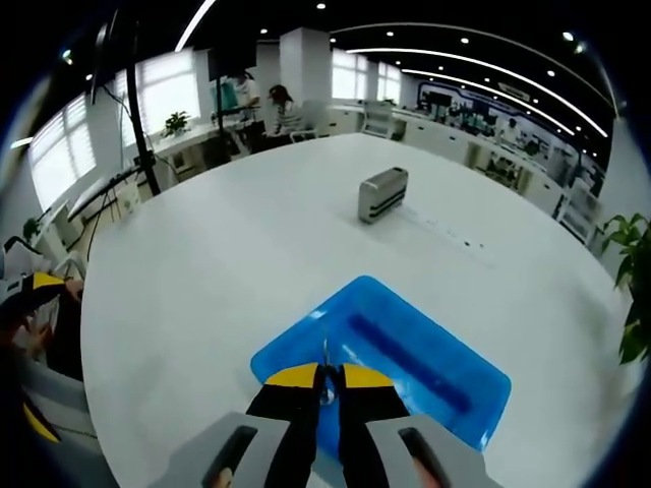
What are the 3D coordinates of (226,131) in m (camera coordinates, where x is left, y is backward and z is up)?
(0.915, -1.520, 1.150)

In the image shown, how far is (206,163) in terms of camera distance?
2119 mm

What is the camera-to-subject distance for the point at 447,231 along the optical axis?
329 millimetres

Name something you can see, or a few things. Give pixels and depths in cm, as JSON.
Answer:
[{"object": "blue container", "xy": [408, 352], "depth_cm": 17.3}]

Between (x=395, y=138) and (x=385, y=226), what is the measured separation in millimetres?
2678

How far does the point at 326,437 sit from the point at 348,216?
30.8 centimetres

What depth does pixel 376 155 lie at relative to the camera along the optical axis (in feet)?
2.07

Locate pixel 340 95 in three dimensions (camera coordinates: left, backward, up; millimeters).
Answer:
(-286, -4100, 4009)

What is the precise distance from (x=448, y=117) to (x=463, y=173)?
4950 millimetres

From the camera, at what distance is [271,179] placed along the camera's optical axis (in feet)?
1.52

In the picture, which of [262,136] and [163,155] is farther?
[262,136]

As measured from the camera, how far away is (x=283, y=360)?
14.4 centimetres

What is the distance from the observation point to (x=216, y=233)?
1.028 ft

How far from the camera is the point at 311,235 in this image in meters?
0.31

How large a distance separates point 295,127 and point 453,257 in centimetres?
210.9

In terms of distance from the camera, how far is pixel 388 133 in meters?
2.30

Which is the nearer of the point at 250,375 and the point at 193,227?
the point at 250,375

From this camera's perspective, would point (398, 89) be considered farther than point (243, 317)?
Yes
